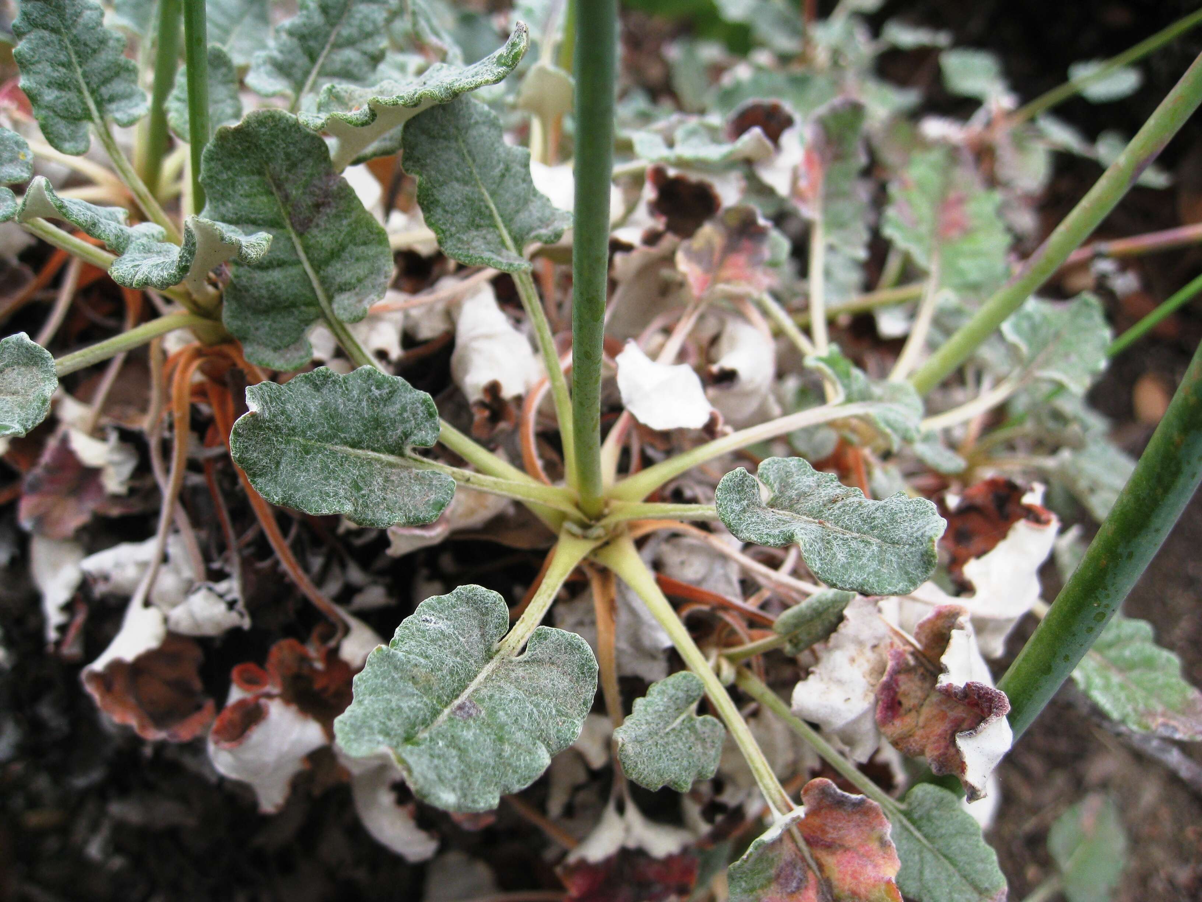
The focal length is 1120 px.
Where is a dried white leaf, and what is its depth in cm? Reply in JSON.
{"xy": [661, 391], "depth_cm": 17.3}
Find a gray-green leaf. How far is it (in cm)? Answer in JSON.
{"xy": [147, 241], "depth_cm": 15.6}
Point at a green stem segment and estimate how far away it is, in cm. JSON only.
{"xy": [696, 664], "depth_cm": 16.2}
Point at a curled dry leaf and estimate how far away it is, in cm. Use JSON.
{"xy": [944, 701], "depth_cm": 15.7}
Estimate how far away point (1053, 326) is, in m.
0.215
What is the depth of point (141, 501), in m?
0.200
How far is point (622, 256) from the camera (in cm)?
19.9
